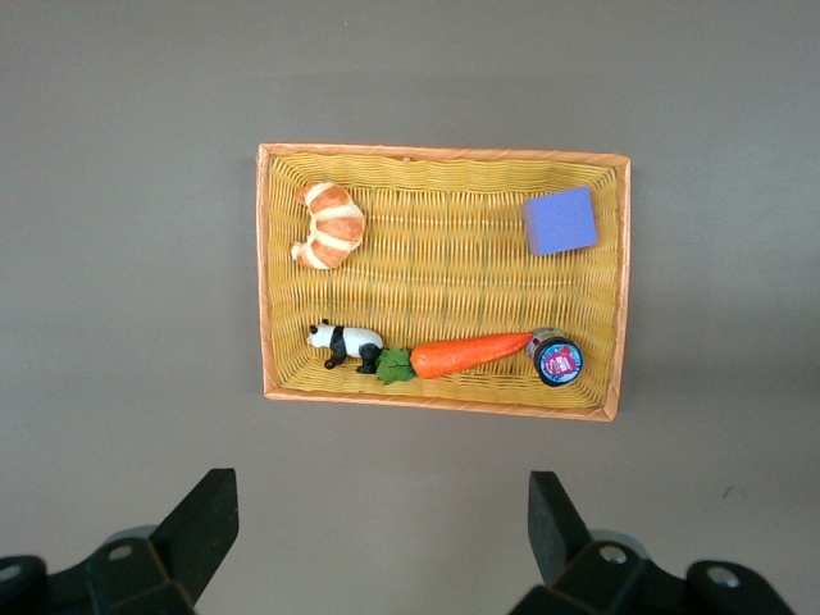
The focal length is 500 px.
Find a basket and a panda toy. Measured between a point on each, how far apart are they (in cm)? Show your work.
Basket: at (442, 268), depth ≈ 59.5 cm
Panda toy: at (356, 342), depth ≈ 58.3 cm
Gap in the image plane ≈ 13.4 cm
Depth gap = 59.5 - 58.3 = 1.2 cm
Total distance = sqrt(gap in the image plane^2 + depth gap^2) = sqrt(13.4^2 + 1.2^2) = 13.5 cm
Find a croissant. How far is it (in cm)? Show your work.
Position in the image: (337, 218)
Opposite edges: (325, 268), (333, 183)
Apparent span = sqrt((333 - 325)^2 + (268 - 183)^2) = 85 px
Actual span ≈ 9.5 cm
Depth = focal length * actual span / apparent span = 500 * 9.5 / 85 = 55.9 cm
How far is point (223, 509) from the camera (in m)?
0.14
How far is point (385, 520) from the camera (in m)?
0.64
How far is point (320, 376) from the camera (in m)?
0.60
